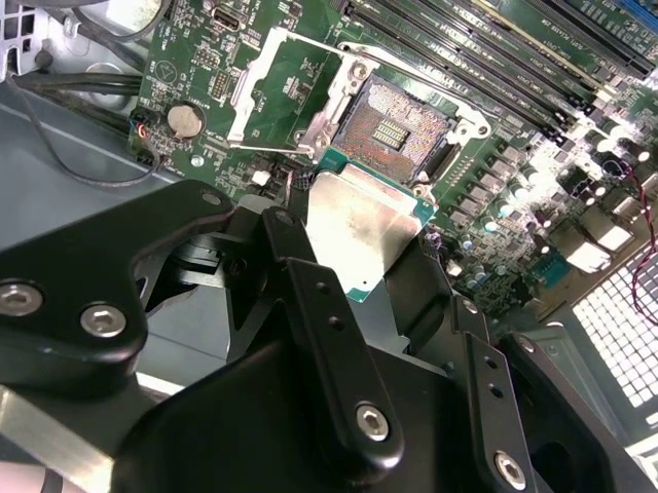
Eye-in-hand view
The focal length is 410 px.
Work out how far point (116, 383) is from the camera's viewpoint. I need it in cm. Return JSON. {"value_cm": 6.3}
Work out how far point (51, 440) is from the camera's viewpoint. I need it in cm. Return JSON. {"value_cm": 5.8}
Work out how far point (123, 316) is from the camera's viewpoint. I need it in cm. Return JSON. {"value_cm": 6.6}
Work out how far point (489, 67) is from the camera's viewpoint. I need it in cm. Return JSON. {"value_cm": 22.1}
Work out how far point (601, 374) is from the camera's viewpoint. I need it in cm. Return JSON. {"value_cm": 23.7}
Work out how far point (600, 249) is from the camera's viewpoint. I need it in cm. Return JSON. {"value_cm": 25.8}
